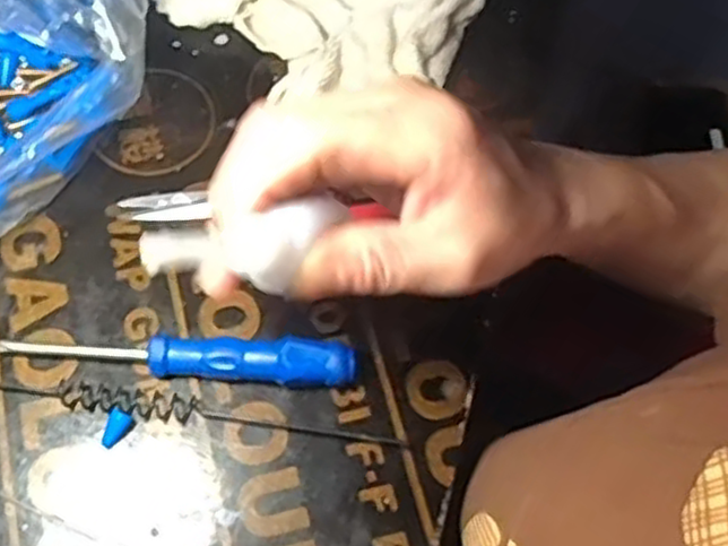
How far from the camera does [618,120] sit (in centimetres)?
87.1

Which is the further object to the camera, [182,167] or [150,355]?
[182,167]

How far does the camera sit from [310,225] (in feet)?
0.82

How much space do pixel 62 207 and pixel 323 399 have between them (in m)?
0.15

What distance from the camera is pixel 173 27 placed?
417 millimetres

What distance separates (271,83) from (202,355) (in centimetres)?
15.7

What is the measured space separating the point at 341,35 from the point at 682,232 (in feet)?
0.62

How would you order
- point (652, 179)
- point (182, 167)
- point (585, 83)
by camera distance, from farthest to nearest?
point (585, 83)
point (182, 167)
point (652, 179)

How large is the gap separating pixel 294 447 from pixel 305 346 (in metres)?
0.04

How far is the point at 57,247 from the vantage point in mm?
370

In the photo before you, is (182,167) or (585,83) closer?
(182,167)

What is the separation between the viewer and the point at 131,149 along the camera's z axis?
0.39 meters

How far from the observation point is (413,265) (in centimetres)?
25.8

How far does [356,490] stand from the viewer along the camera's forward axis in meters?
0.34

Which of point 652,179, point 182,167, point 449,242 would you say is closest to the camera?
point 449,242

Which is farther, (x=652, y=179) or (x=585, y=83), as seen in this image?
(x=585, y=83)

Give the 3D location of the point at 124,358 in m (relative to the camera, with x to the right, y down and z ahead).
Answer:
(-0.104, 0.037, 0.344)

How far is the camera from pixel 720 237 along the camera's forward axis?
0.35 meters

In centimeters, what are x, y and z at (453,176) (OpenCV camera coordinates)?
(2.7, -3.0, 25.1)

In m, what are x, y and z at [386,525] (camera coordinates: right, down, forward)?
(0.009, 0.104, 0.334)

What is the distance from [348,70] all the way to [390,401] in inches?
6.63

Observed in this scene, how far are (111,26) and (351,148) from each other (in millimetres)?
177

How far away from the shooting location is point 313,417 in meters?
0.35
